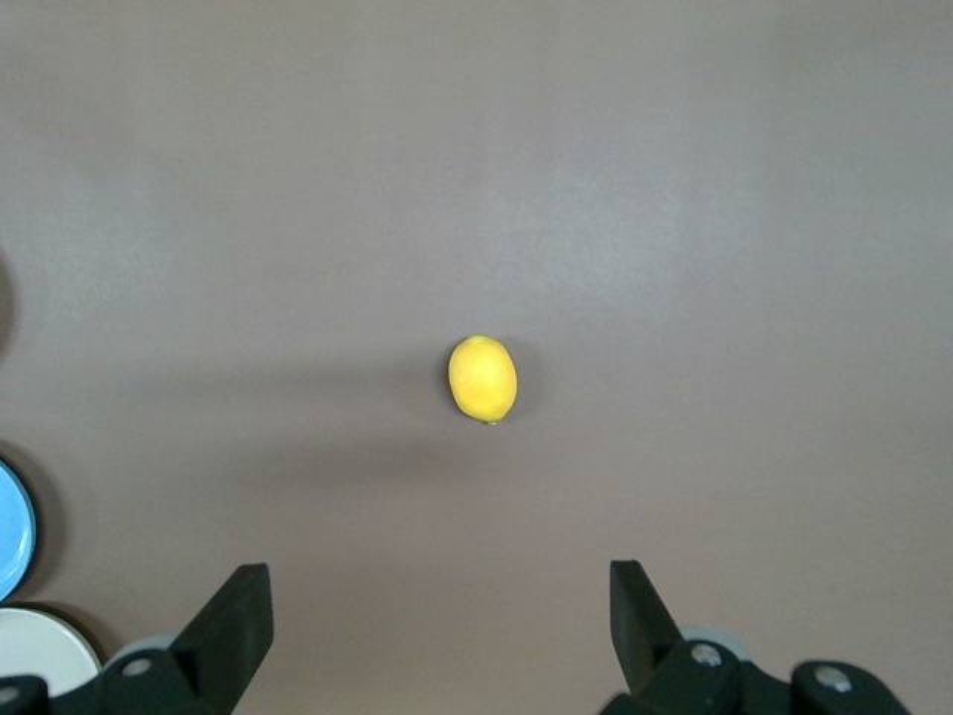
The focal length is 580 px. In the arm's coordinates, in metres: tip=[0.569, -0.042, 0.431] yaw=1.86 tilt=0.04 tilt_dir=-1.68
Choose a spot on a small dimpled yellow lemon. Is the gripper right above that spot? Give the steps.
Small dimpled yellow lemon: pixel (483, 377)
Where the gripper would land: (481, 382)
Error right in the image ≈ 0.001 m
Error up in the image ≈ 0.005 m
Image right, in the arm's axes = (cos(yaw), sin(yaw)) = (cos(1.86), sin(1.86)) = (-0.285, 0.958)
Image up, in the arm's axes = (-sin(yaw), cos(yaw)) = (-0.958, -0.285)
Move = error right × image right + error up × image up = 0.001 × (-0.285, 0.958) + 0.005 × (-0.958, -0.285) = (-0.005, 0.000) m
New position = tip + move = (0.569, -0.042) + (-0.005, 0.000) = (0.564, -0.042) m
Length of the move = √((-0.005)² + 0.000²) = 0.005 m
Lined up (within 0.02 m)? 0.005 < 0.02, so yes
